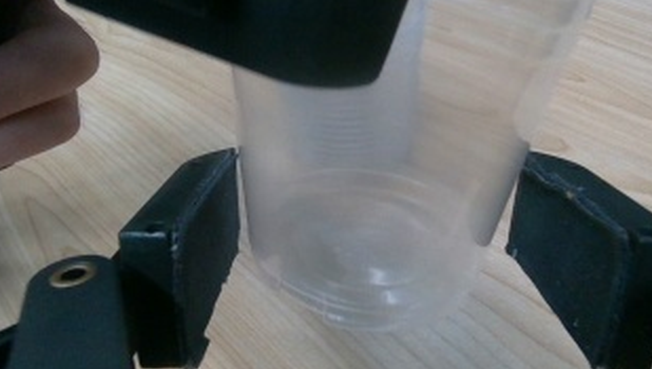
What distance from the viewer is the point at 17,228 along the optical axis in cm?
24.4

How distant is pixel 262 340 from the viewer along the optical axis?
0.652ft

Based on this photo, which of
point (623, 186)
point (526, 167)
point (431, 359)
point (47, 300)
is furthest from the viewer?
point (623, 186)

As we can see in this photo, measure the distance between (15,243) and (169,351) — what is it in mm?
210

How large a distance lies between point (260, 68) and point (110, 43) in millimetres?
357

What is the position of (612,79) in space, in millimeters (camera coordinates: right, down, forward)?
(184, -68, 287)

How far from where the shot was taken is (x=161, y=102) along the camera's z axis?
0.305 metres

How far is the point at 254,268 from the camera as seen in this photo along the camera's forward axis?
0.220m

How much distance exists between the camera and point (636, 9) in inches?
13.18

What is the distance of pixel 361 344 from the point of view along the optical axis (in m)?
0.194

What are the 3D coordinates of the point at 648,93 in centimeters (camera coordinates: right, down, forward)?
(19.9, -5.6, 27.6)

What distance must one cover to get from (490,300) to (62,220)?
21.9cm

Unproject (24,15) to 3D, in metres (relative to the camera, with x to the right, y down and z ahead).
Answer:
(-0.087, -0.049, 0.130)

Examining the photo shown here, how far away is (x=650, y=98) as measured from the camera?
27.5 cm

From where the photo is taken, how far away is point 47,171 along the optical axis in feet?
0.884

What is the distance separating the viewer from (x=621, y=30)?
32.0 centimetres

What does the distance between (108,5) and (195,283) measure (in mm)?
46

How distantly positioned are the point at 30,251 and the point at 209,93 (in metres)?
0.140

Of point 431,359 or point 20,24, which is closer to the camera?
point 20,24

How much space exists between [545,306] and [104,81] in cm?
30.9

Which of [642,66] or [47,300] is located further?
[642,66]

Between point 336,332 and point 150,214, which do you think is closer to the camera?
point 150,214

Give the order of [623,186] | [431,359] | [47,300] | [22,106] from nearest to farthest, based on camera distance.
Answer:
1. [47,300]
2. [22,106]
3. [431,359]
4. [623,186]
